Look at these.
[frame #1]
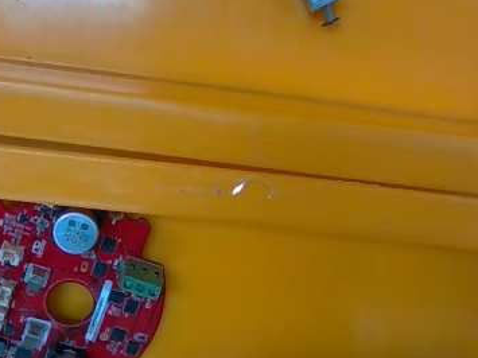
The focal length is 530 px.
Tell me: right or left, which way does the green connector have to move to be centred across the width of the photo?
right
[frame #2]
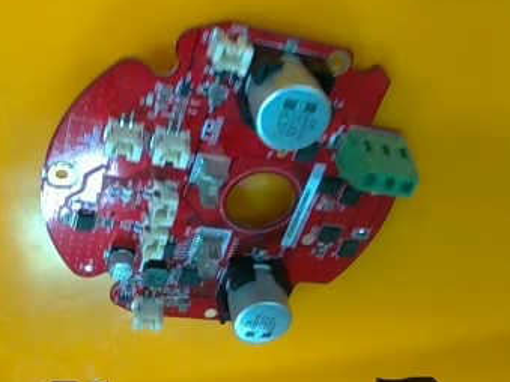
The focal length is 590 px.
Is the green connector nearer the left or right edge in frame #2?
right
